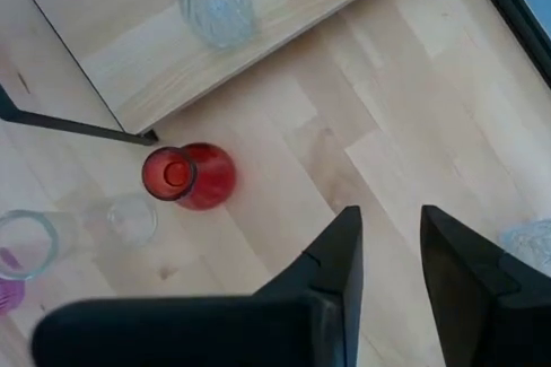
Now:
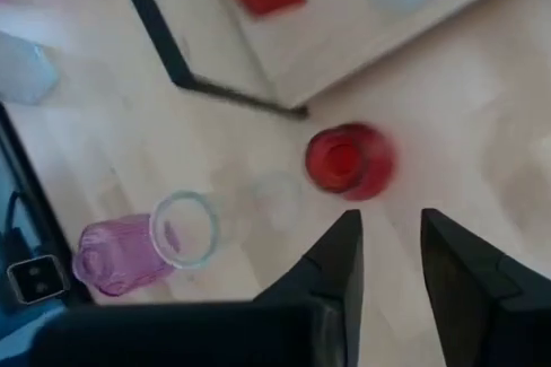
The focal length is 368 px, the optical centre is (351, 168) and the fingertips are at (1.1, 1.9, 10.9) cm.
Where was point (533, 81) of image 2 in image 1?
[340, 104]
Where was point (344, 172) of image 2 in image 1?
[179, 183]
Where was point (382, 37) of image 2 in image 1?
[212, 73]
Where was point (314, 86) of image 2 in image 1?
[155, 115]
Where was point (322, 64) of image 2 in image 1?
[161, 97]
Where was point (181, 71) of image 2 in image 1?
[8, 108]
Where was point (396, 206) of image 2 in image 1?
[242, 210]
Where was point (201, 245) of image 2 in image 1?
[39, 258]
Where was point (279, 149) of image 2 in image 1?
[128, 171]
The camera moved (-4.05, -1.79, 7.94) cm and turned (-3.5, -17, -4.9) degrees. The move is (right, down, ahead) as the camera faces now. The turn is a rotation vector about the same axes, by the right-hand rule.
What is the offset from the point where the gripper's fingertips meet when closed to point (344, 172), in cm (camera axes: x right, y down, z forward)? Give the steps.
Match in image 1: (179, 183)
Lens distortion: small
Without the rotation = (179, 183) rotated by (3.5, 17, 4.9) degrees = (299, 151)
Parallax in x = 299 − 344 = -45 px
Pixels from centre = 299 − 351 = -52 px
Depth = (focal length × move right − pixels from centre × move ahead) ÷ parallax = (368 × (-4.05) − (-52) × 7.94) ÷ (-45) = (-1490.4 − (-412.88)) ÷ (-45) = -1077.52 ÷ (-45) = 23.9 cm
Right of the camera = (x − centre x) × depth ÷ focal length = (344 − 351) × 23.9 ÷ 368 = -0.5 cm
Down from the camera = (y − centre y) × depth ÷ focal length = (172 − 168) × 23.9 ÷ 368 = 0.3 cm
From the fingertips = (right, down, depth) − fingertips = (-0.5, 0.3, 23.9) − (1.1, 1.9, 10.9) = (-1.6, -1.6, 13.0) cm
Between the fingers? no
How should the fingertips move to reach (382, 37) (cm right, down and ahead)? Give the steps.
Match in image 1: (212, 73)
Lens distortion: small
Without the rotation = (212, 73) rotated by (3.5, 17, 4.9) degrees = (335, 48)
Parallax in x = 335 − 382 = -47 px
Pixels from centre = 335 − 351 = -16 px
Depth = (focal length × move right − pixels from centre × move ahead) ÷ parallax = (368 × (-4.05) − (-16) × 7.94) ÷ (-47) = (-1490.4 − (-127.04)) ÷ (-47) = -1363.36 ÷ (-47) = 29.0 cm
Right of the camera = (x − centre x) × depth ÷ focal length = (382 − 351) × 29.0 ÷ 368 = 2.4 cm
Down from the camera = (y − centre y) × depth ÷ focal length = (37 − 168) × 29.0 ÷ 368 = -10.3 cm
From the fingertips = (right, down, depth) − fingertips = (2.4, -10.3, 29.0) − (1.1, 1.9, 10.9) = (1.3, -12.2, 18.1) cm
Between the fingers? no
